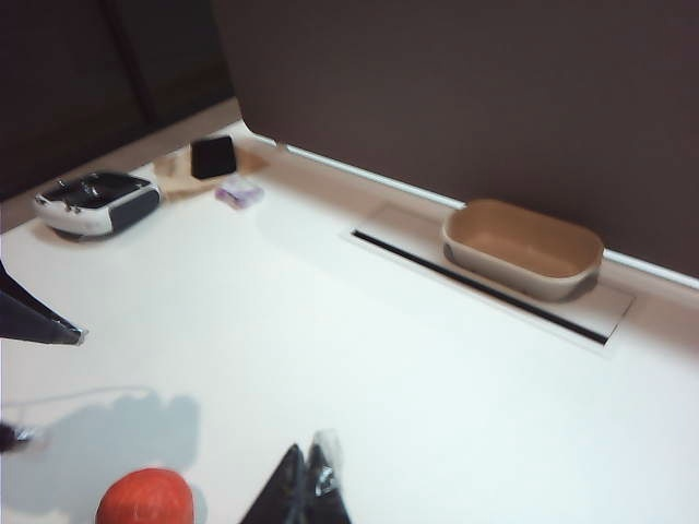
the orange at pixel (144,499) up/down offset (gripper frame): 27 cm down
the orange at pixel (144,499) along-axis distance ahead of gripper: 17 cm
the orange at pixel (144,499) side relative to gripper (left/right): left
